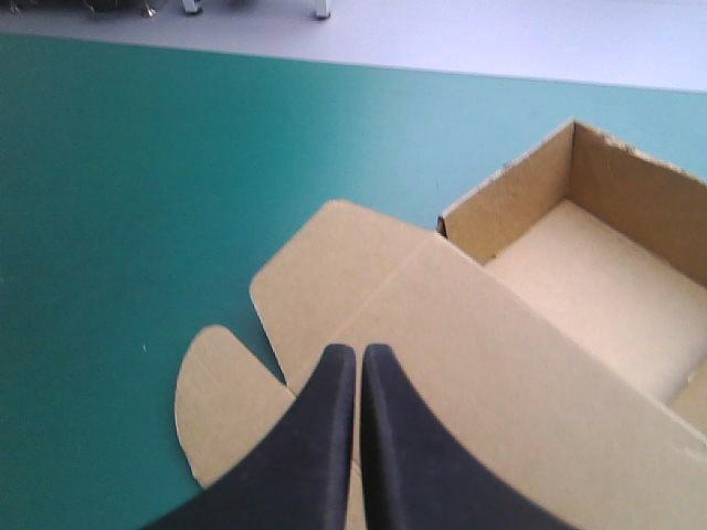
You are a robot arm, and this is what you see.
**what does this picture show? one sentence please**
an open, empty brown cardboard box with its lid folded back sits on a green surface, with the dark gripper fingers in front of it.

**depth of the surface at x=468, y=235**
491 mm

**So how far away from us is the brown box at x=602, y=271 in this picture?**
514 mm

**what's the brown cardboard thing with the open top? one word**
box

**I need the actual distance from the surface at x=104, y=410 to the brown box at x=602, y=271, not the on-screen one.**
467 mm

